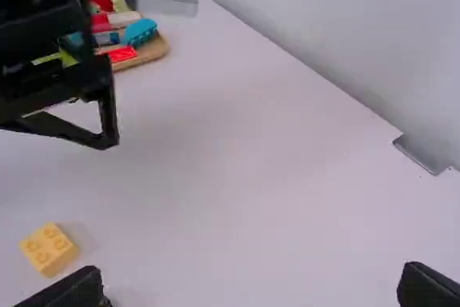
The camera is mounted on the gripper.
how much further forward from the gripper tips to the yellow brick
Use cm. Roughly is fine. The yellow brick: 14 centimetres.
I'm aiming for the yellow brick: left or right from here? For the yellow brick, it's left.
